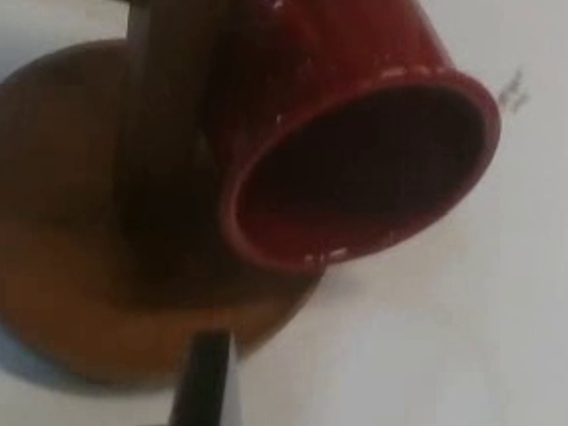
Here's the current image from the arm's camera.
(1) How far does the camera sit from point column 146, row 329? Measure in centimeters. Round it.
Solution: 43cm, roughly.
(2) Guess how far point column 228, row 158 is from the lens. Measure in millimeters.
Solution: The depth is 368mm.
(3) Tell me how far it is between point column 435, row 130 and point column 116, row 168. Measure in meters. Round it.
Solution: Approximately 0.11m.
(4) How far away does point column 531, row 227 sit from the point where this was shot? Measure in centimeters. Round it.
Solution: Close to 50cm.
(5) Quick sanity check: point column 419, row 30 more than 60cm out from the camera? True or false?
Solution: false
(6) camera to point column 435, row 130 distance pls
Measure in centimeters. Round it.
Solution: Approximately 41cm.
